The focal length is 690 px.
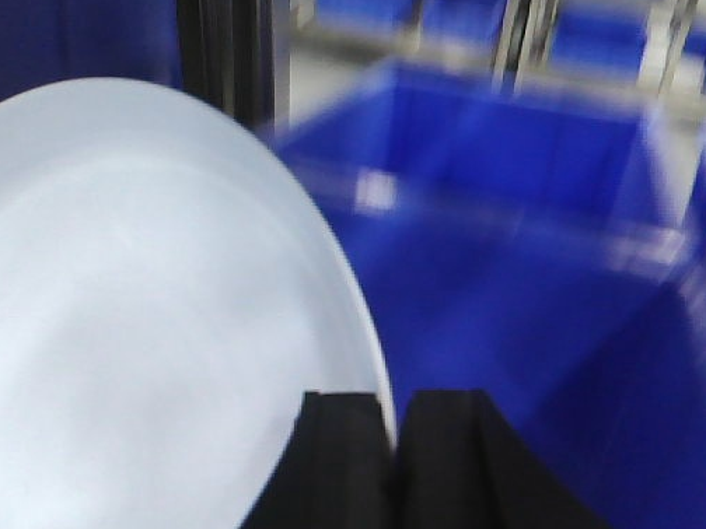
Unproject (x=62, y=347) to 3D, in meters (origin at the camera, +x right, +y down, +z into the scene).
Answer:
(-0.070, 0.020, 0.172)

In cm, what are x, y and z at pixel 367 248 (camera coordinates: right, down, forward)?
(1.0, -1.1, 48.1)

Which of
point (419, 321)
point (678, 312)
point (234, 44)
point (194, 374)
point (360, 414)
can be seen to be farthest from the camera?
point (234, 44)

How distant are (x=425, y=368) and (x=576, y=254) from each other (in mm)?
138

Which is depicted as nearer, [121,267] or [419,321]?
[121,267]

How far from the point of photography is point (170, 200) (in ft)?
0.535

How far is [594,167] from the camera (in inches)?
32.21

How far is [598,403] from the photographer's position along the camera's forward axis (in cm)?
46.7

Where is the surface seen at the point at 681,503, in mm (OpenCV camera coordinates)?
(148, 108, 309)

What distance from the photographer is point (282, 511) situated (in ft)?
0.272

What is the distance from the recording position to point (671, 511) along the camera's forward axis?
1.044 feet

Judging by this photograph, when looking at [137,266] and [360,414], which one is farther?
[137,266]

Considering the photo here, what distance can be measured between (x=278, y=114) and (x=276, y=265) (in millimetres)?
620

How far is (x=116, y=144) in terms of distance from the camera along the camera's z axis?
17.5 cm

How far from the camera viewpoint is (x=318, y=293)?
0.531ft

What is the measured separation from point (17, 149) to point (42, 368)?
0.185ft

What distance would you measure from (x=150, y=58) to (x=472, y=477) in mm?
820

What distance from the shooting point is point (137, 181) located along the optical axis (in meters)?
0.166

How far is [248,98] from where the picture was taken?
2.499ft

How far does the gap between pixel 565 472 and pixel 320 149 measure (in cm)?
36.6

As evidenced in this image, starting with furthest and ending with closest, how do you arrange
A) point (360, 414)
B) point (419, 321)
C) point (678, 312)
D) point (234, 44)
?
point (234, 44)
point (419, 321)
point (678, 312)
point (360, 414)

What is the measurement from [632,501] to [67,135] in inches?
13.71

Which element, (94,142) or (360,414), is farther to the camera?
(94,142)
